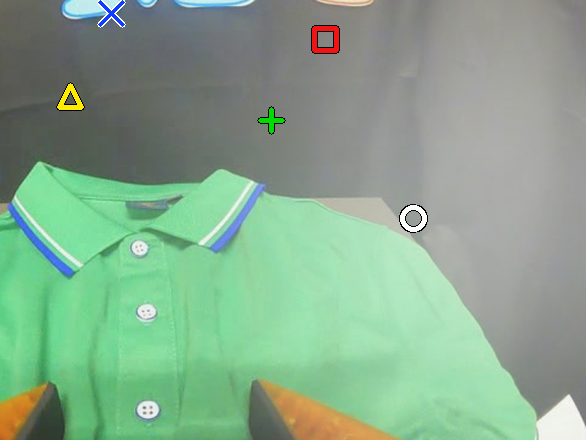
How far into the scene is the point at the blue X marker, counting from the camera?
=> The camera's distance to the point at the blue X marker comes out to 57.8 cm.
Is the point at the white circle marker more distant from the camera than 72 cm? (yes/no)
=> Yes.
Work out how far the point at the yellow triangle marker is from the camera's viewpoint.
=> Along the camera's viewing axis, the point at the yellow triangle marker is 62.5 cm out.
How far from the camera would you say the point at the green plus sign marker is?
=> In camera coordinates, the point at the green plus sign marker has a depth of 80.5 cm.
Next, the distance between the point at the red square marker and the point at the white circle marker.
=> A straight line from the point at the red square marker to the point at the white circle marker would be 52.5 cm long.
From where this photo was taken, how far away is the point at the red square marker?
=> The point at the red square marker sits 74.4 cm from the camera.
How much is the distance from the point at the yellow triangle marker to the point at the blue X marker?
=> Measured in 3D, the distance from the point at the yellow triangle marker to the point at the blue X marker is 20.1 cm.
